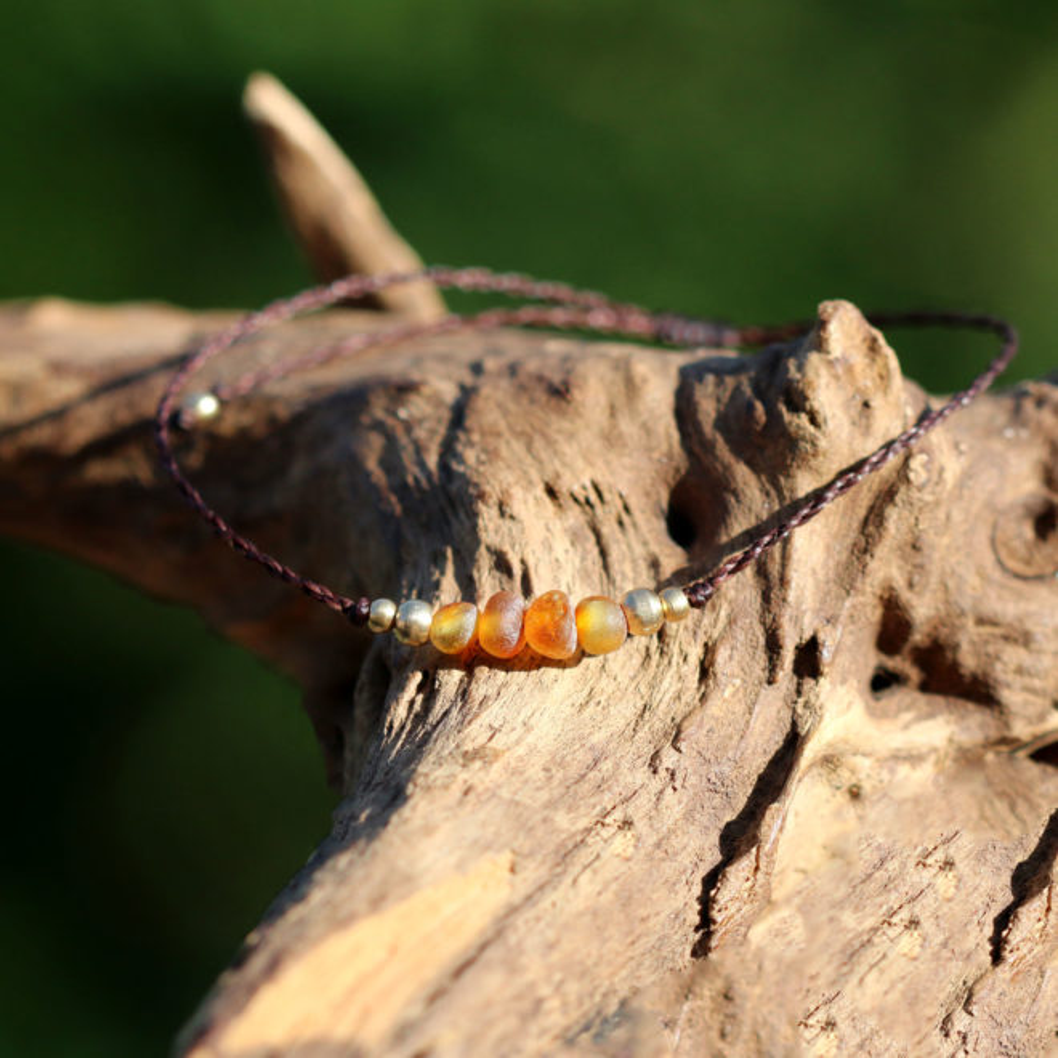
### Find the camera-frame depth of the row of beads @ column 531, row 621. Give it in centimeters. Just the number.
13.5

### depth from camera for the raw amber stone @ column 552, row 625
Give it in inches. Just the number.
5.3

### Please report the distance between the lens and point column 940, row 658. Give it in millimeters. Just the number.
141

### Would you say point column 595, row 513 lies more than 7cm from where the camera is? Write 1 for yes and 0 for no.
1

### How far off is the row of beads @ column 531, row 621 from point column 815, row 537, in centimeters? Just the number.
2.4

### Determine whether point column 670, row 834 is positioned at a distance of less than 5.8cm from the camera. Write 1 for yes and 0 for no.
0

